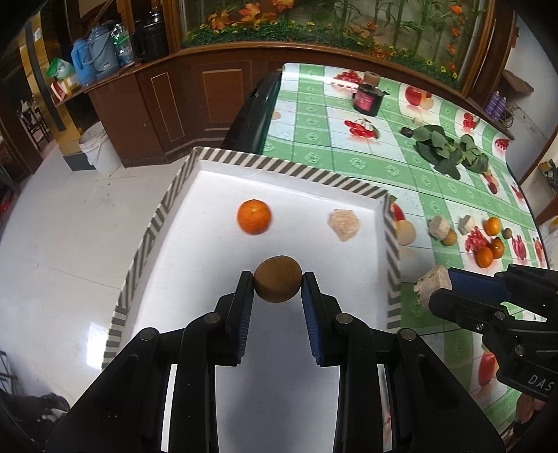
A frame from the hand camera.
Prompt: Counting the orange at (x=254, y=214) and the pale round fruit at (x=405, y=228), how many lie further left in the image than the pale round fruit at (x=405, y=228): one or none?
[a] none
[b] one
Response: b

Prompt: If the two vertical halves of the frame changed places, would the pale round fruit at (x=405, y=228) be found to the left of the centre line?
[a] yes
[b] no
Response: a

